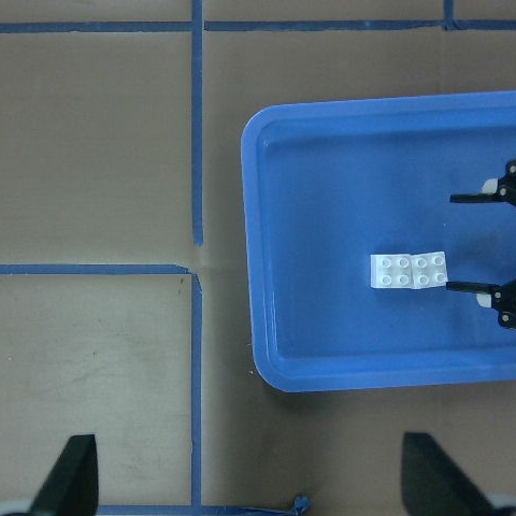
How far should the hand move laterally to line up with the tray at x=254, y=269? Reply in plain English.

Estimate: 23 mm to the right.

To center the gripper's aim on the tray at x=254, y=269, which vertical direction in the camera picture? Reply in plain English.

Go up.

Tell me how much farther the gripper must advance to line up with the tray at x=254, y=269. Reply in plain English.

Around 303 mm to go.

